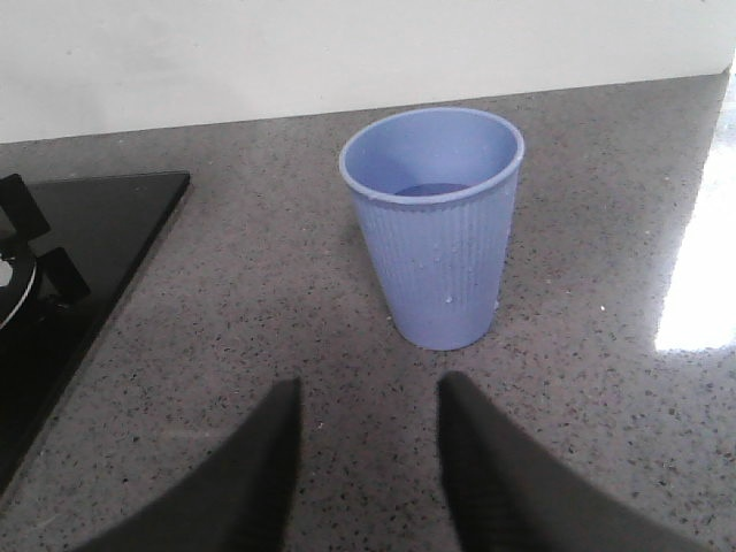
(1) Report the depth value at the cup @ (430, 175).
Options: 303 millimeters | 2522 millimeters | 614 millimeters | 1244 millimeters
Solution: 303 millimeters
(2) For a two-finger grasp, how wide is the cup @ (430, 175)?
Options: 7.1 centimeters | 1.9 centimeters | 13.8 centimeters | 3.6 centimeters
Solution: 7.1 centimeters
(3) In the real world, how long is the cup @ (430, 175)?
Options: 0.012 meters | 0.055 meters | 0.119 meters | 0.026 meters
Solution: 0.119 meters
